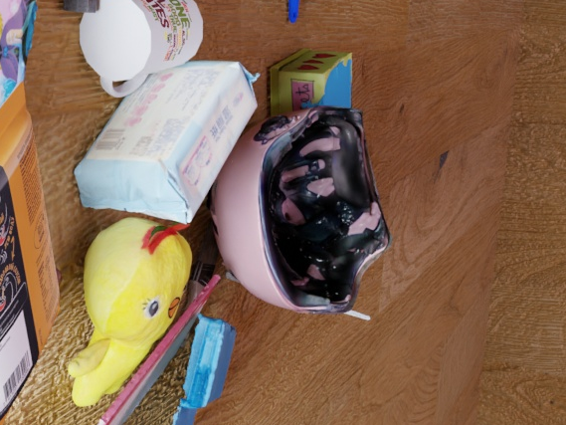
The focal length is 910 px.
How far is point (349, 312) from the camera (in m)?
1.076
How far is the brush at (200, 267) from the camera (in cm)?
104.4
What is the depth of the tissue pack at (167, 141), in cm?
84.5
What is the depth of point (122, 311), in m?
0.803
